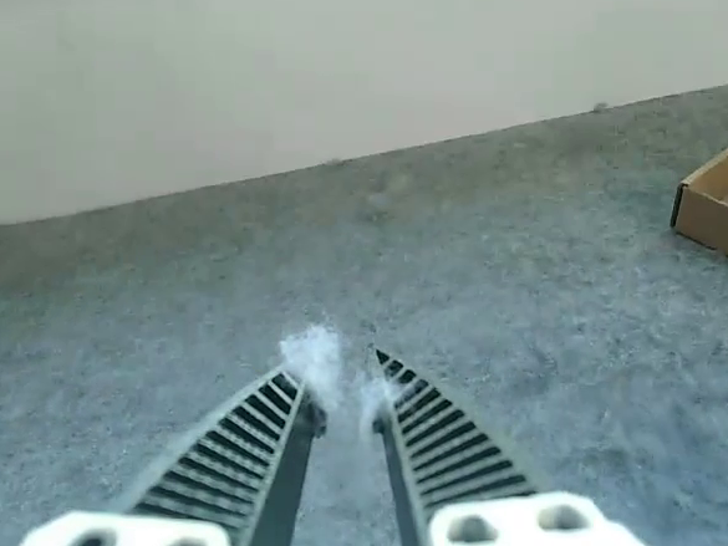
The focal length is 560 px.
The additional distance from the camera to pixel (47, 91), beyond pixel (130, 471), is 16 cm.
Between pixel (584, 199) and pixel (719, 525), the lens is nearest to pixel (719, 525).
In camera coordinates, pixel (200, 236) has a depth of 51 cm.
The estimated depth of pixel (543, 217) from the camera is 44 cm.
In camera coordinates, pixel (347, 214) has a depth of 49 cm.
